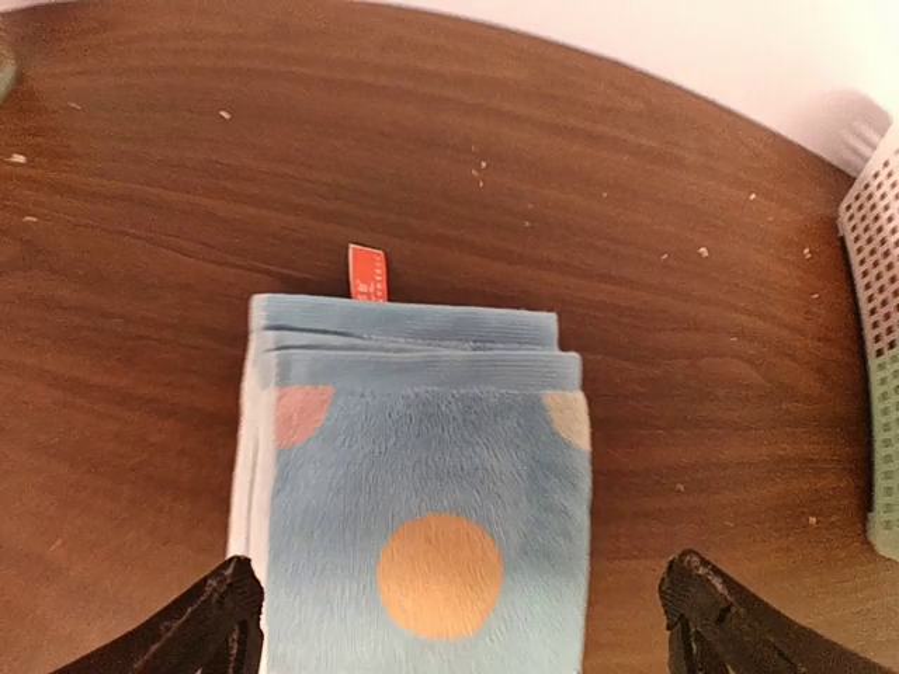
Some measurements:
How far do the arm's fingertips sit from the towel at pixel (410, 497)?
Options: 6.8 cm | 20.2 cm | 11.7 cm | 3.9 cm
6.8 cm
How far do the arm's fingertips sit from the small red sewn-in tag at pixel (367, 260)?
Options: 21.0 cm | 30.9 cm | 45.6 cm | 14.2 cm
14.2 cm
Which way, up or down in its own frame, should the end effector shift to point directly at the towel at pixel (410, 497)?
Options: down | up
down
